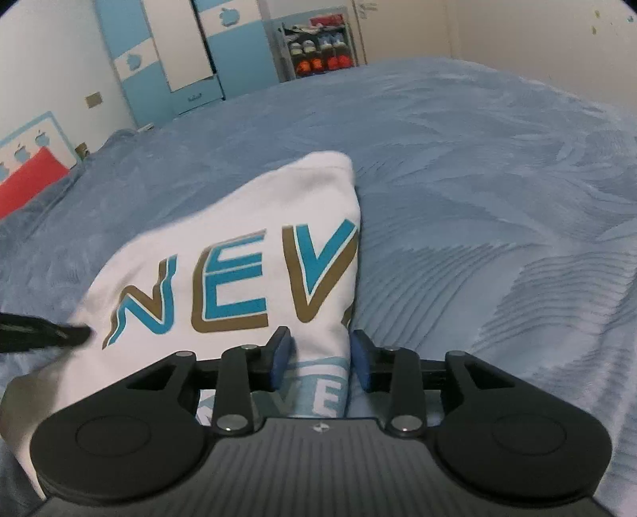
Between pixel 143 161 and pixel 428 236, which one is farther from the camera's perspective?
pixel 143 161

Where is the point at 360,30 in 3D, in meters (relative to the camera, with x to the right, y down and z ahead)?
(0.293, -1.759, 1.666)

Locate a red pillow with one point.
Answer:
(28,183)

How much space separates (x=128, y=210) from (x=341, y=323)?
40.4 centimetres

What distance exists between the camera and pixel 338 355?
0.14 meters

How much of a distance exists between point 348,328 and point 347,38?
88.31 inches

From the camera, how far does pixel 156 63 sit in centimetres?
138.8

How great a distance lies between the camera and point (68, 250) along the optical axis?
1.194 ft

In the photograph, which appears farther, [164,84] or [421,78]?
[164,84]

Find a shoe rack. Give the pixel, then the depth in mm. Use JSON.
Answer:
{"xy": [319, 48], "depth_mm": 1681}

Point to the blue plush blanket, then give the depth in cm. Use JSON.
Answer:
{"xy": [498, 207], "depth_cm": 19.5}

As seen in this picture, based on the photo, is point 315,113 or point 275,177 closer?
point 275,177

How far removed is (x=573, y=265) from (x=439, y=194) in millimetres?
122

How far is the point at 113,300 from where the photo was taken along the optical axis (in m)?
0.21

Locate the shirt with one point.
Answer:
(247, 207)

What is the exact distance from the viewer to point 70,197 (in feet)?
2.17

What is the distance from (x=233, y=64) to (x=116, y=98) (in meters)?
0.88

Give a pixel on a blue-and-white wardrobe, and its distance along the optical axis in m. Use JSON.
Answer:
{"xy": [179, 52], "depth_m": 1.362}

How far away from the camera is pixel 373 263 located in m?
0.19

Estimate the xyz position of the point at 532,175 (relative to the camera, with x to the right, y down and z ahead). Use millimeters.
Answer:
(194, -85, 212)

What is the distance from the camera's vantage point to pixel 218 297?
0.19 m

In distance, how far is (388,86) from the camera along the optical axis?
525 mm
